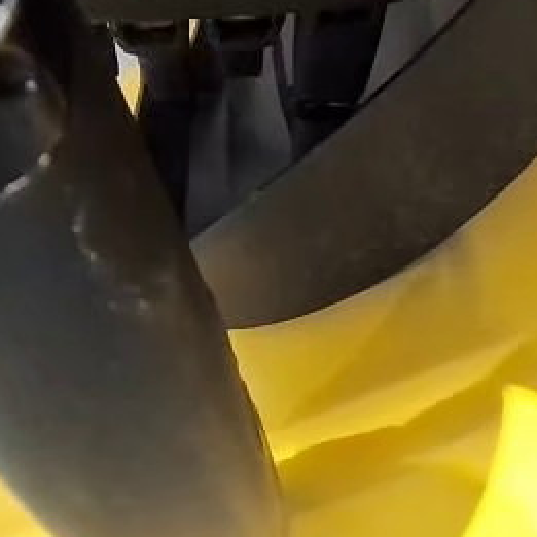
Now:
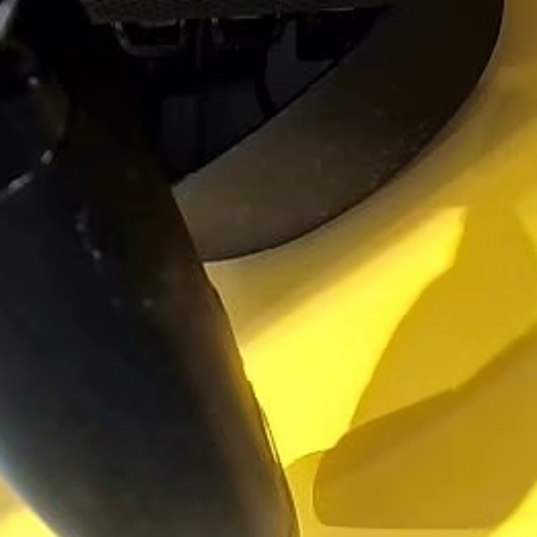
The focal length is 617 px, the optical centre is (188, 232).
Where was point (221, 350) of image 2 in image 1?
on the gripper
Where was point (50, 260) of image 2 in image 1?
on the gripper
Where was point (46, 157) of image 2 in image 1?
on the gripper
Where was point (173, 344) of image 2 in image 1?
on the gripper
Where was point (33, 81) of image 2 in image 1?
on the gripper
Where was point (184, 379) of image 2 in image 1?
on the gripper
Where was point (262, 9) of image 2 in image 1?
on the gripper
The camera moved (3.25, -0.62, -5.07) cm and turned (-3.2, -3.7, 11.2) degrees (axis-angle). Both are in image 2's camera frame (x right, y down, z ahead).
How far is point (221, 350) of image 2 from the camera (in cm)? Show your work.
Same point in image 1: it moves with the camera, so can't triangulate
Depth ≈ 7.7 cm
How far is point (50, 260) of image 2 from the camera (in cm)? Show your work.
Same point in image 1: it moves with the camera, so can't triangulate
Depth ≈ 6.1 cm
